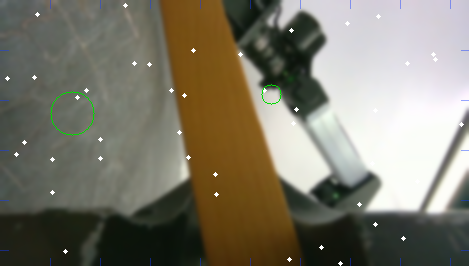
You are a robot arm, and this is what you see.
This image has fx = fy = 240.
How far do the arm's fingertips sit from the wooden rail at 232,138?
84mm.
